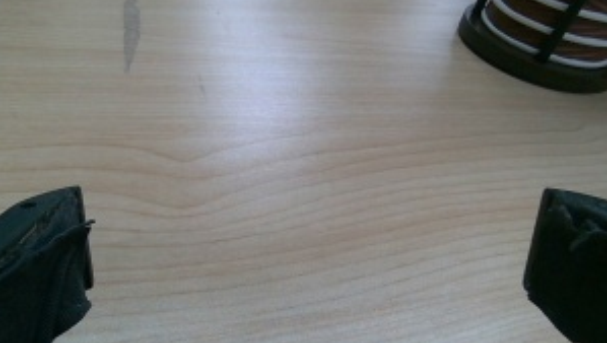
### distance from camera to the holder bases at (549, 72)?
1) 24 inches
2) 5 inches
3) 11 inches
3) 11 inches

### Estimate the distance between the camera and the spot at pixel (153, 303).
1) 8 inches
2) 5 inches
2) 5 inches

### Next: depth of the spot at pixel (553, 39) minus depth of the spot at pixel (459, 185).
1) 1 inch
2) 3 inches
2) 3 inches

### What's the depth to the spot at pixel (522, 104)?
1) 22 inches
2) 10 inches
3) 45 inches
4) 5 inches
2) 10 inches

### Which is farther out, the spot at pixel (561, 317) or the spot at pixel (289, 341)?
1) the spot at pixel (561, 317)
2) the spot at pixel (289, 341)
2) the spot at pixel (289, 341)

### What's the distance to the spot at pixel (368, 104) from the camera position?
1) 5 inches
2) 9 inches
2) 9 inches

